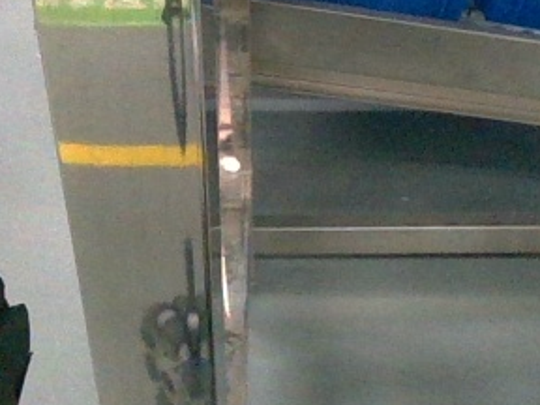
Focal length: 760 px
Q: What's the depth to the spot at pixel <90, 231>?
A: 198 millimeters
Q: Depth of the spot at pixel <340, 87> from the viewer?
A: 868 millimeters
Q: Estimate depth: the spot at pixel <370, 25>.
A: 817 millimeters
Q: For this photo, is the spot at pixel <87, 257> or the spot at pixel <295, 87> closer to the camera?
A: the spot at pixel <87, 257>
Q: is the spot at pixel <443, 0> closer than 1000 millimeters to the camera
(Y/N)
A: Y
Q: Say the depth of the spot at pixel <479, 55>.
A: 844 millimeters
